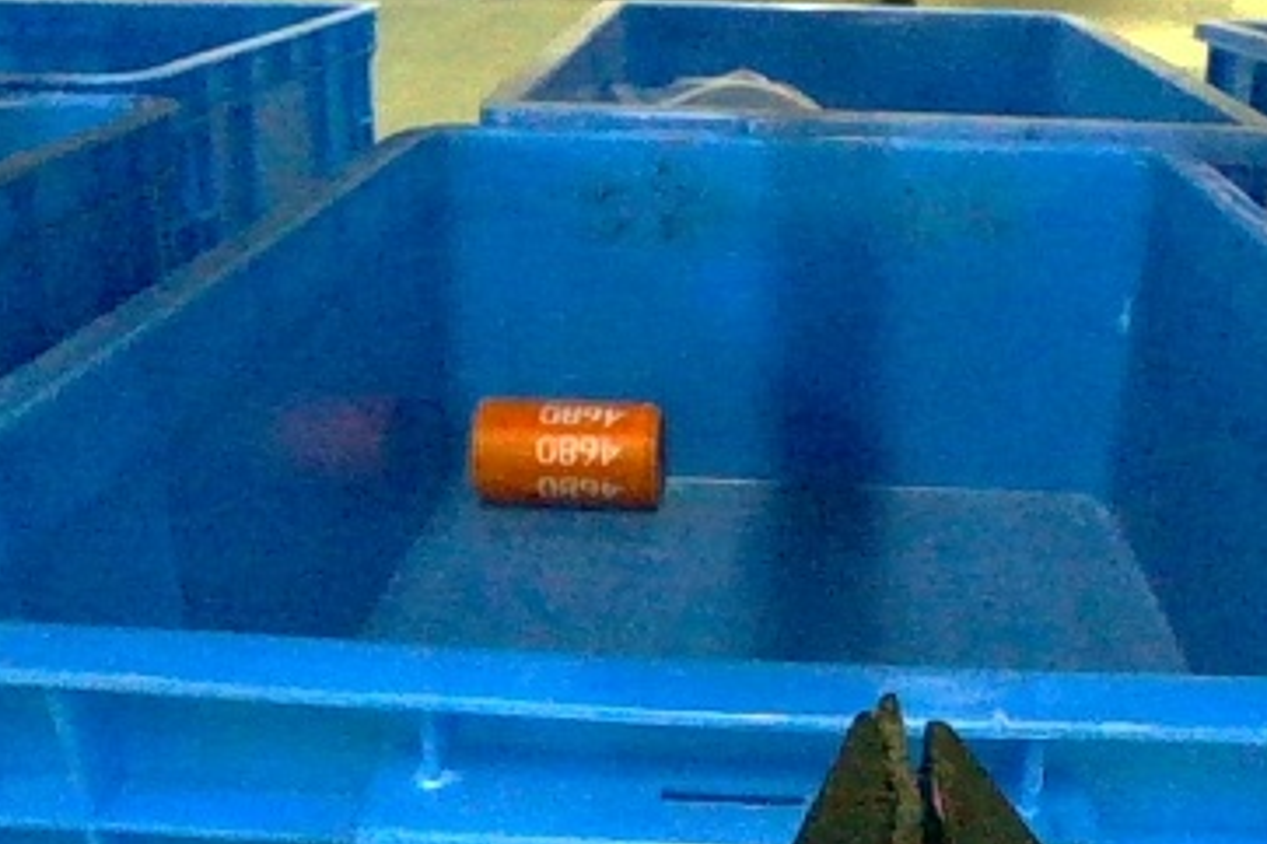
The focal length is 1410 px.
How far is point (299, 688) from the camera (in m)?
0.193
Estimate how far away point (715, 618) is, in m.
0.538
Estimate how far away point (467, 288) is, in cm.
59.7
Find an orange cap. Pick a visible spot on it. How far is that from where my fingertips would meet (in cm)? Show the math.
Where the fingertips would meet: at (864, 739), depth ≈ 10.1 cm
Orange cap: at (565, 446), depth ≈ 58.8 cm
Forward = object depth - fingertip depth = 58.8 - 10.1 = 48.7 cm
Right of the fingertips ≈ -8.2 cm
Down from the fingertips ≈ -1.2 cm
Total distance = √(forward² + right² + down²) = √(48.7² + (-8.2)² + (-1.2)²) = 49.4 cm
